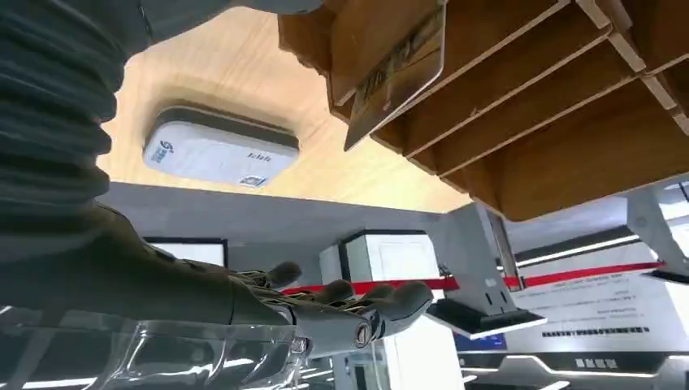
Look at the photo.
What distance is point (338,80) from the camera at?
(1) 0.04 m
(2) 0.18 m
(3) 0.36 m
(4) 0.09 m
(2) 0.18 m
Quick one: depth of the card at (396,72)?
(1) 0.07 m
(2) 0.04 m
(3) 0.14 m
(3) 0.14 m
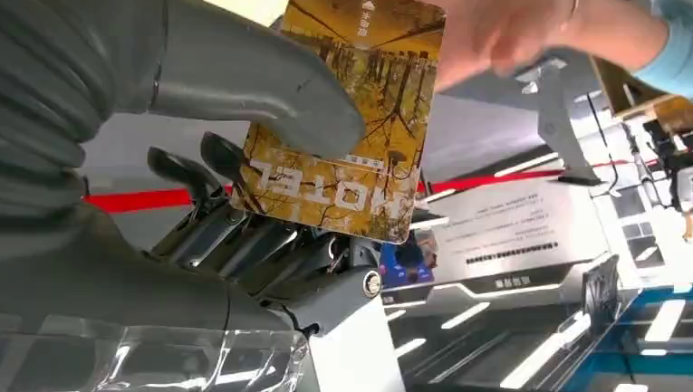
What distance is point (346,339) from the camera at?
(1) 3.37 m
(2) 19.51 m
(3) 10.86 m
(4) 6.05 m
(1) 3.37 m
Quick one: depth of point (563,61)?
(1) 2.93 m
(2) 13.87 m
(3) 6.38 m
(1) 2.93 m
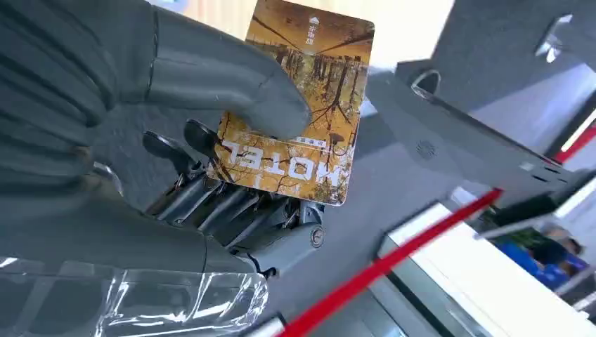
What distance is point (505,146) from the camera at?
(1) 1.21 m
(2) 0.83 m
(1) 1.21 m
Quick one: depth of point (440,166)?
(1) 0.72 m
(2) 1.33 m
(2) 1.33 m
